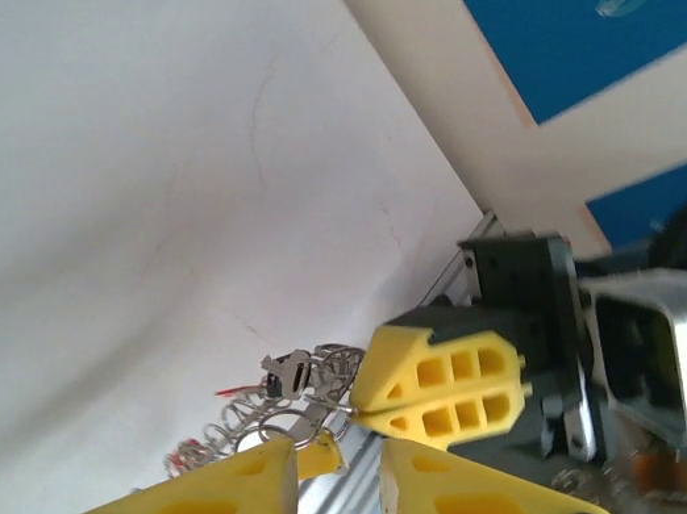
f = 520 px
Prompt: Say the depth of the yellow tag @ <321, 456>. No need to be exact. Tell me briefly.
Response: About 19 centimetres.

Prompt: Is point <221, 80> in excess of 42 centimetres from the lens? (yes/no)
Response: Yes

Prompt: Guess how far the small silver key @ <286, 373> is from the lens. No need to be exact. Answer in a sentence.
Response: The depth is 23 centimetres.

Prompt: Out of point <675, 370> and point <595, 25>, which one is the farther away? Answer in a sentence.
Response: The farther one is point <595, 25>.

